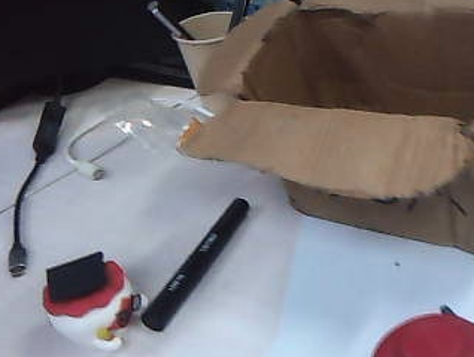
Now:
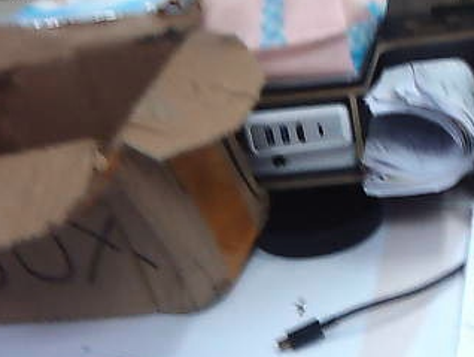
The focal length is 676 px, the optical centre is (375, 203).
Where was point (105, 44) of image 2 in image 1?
[463, 9]
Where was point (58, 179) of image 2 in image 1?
[425, 151]
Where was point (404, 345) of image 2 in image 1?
out of view
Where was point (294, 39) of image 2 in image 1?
out of view
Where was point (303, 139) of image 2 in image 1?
out of view
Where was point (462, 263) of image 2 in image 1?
out of view
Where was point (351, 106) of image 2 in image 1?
out of view
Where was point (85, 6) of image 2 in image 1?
out of view
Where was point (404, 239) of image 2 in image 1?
out of view
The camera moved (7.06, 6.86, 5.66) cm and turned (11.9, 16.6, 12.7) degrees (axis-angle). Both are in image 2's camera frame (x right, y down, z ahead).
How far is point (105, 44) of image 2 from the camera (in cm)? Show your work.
In image 1: (463, 9)
Lens distortion: small
Without the rotation = (463, 9) rotated by (-11.9, -16.6, -12.7) degrees = (238, 160)
Parallax in x = 238 - 105 = 133 px
Pixels from centre = 238 - 375 = -137 px
Depth = (focal length * move right - pixels from centre * move ahead) / parallax = (676 * 7.06 - (-137) * 5.66) / 133 = (4772.56 - (-775.42)) / 133 = 5547.98 / 133 = 41.7 cm
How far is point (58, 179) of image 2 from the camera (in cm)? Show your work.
In image 1: (425, 151)
Lens distortion: small
Without the rotation = (425, 151) rotated by (-11.9, -16.6, -12.7) degrees = (230, 305)
Parallax in x = 230 - 58 = 172 px
Pixels from centre = 230 - 375 = -145 px
Depth = (focal length * move right - pixels from centre * move ahead) / parallax = (676 * 7.06 - (-145) * 5.66) / 172 = (4772.56 - (-820.7)) / 172 = 5593.26 / 172 = 32.5 cm
